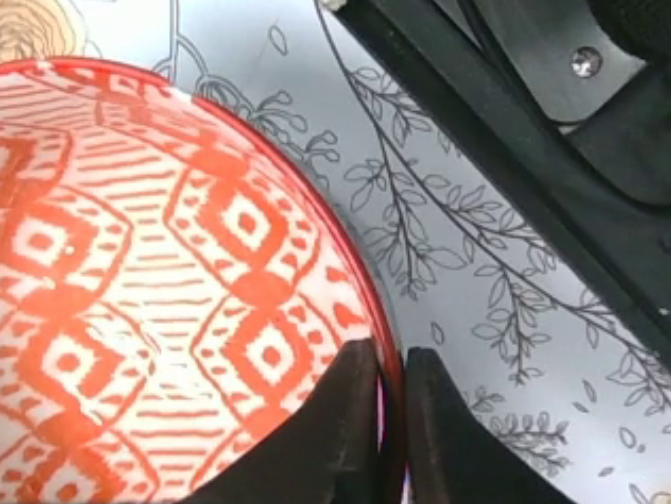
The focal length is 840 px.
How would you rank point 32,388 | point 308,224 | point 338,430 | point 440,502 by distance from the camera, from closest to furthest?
point 440,502 < point 338,430 < point 308,224 < point 32,388

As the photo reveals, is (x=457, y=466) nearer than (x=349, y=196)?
Yes

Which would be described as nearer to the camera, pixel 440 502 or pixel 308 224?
pixel 440 502

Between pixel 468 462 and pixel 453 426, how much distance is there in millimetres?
13

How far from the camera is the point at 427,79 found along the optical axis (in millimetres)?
188

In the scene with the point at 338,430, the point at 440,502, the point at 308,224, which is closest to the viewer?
the point at 440,502

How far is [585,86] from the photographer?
0.581 ft

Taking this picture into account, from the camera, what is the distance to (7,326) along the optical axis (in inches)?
7.21

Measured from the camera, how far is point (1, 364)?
18.4 centimetres

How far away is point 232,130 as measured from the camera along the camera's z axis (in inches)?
5.52

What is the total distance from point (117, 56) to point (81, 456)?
3.65 inches

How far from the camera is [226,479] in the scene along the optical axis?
0.286ft

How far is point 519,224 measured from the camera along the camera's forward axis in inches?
7.34

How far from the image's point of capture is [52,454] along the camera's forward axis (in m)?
0.188

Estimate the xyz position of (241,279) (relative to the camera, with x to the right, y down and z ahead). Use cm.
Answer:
(-2.0, 0.6, 18.2)

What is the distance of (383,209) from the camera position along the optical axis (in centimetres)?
19.3

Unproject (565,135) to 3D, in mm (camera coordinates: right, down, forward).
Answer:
(51, -26, 182)

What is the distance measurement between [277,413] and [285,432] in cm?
8.7

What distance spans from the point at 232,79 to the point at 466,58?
0.054 m

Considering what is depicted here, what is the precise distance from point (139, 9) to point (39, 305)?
7.2 centimetres

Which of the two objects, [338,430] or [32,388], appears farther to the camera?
[32,388]

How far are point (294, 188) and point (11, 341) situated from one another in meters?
0.082

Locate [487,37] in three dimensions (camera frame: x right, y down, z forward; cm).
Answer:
(3.3, -4.7, 18.1)
